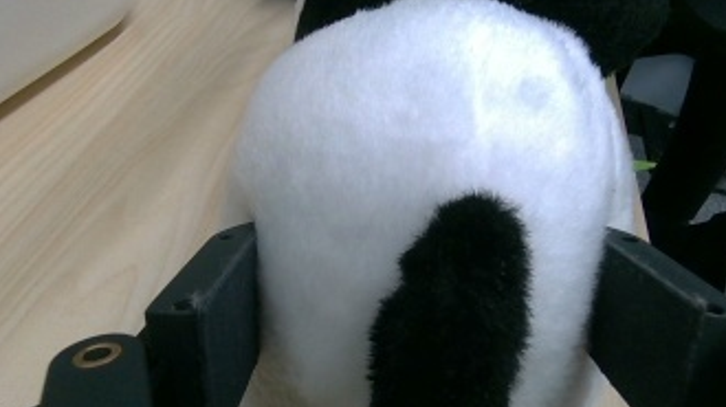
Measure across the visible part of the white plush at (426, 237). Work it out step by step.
Real size ≈ 6.2 cm
Opposite edges: (258, 237), (601, 237)
Size in the image = 601 − 258 = 343 px
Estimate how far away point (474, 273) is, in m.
0.072
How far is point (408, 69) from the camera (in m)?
0.080
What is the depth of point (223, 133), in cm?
24.9
